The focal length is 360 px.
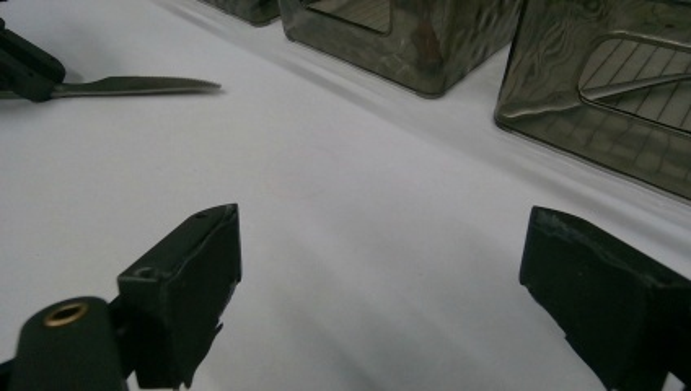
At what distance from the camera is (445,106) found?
21.1cm

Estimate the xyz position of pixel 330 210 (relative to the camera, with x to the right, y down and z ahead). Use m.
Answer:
(-0.007, 0.007, 0.167)

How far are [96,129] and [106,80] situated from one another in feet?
0.186

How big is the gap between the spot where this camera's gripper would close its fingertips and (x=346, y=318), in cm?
4.5

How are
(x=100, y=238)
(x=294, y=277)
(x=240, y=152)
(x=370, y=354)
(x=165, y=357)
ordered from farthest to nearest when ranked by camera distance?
(x=240, y=152)
(x=100, y=238)
(x=294, y=277)
(x=370, y=354)
(x=165, y=357)

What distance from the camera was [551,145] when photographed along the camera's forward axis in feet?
0.592

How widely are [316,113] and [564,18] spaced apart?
132 mm

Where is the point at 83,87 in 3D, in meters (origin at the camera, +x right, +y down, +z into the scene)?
(-0.193, -0.080, 0.259)

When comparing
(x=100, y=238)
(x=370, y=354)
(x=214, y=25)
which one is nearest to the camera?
(x=370, y=354)

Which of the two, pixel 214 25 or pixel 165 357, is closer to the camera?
pixel 165 357

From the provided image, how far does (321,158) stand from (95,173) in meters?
0.130

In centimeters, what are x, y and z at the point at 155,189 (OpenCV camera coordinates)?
(-10.1, -0.3, 18.7)

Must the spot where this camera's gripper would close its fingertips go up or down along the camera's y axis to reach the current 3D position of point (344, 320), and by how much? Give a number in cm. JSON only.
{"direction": "down", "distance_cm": 4.0}

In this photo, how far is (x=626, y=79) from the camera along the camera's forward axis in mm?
214

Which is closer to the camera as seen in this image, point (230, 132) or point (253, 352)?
point (253, 352)

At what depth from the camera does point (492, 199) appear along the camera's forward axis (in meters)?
0.162

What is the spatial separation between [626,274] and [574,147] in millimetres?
130

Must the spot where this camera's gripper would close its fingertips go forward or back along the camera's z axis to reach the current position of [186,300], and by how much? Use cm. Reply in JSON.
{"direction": "back", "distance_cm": 4.7}

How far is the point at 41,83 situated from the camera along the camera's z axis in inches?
9.73

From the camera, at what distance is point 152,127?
22.4cm

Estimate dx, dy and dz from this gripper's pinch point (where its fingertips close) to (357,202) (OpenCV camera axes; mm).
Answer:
(-3, -3, 56)

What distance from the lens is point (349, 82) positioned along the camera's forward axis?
0.778 ft

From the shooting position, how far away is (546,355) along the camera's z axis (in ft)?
0.385

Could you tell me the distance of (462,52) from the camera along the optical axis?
0.210 m

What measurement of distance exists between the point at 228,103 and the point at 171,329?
19.8 centimetres

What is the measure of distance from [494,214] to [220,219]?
0.395 feet
